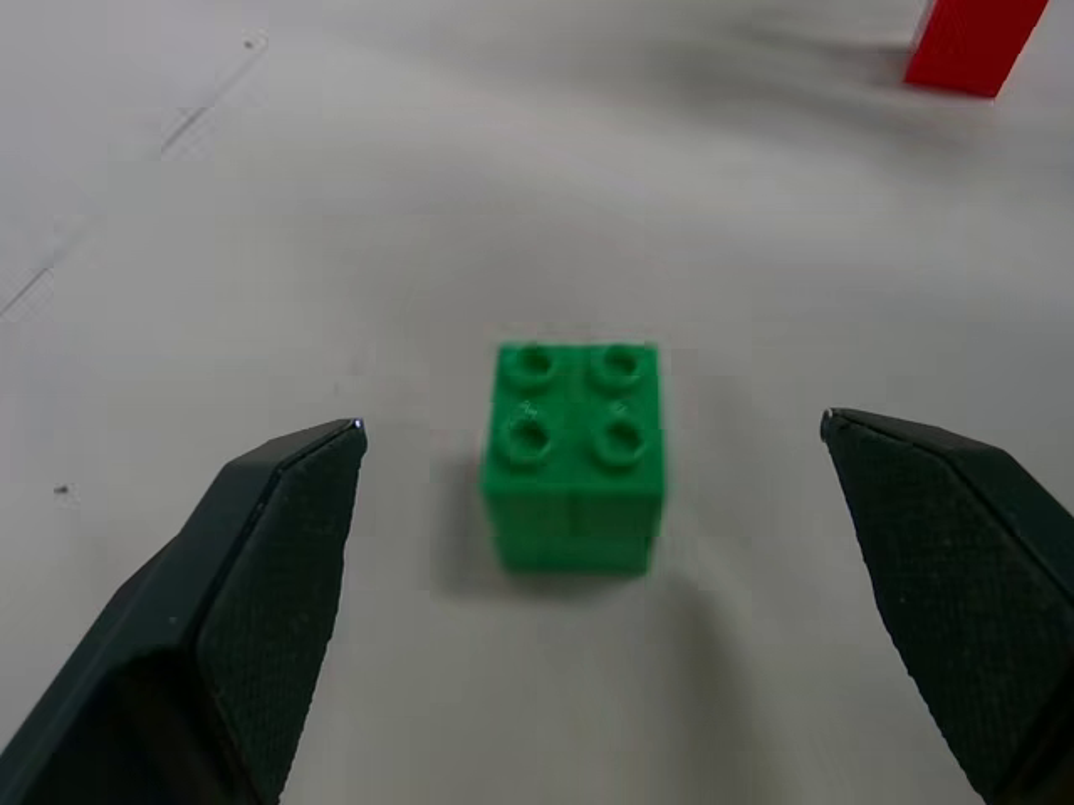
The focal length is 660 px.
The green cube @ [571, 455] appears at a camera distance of 4.6 in.
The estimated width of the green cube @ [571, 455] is 1.3 in.
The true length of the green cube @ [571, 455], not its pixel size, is 1.9 in.
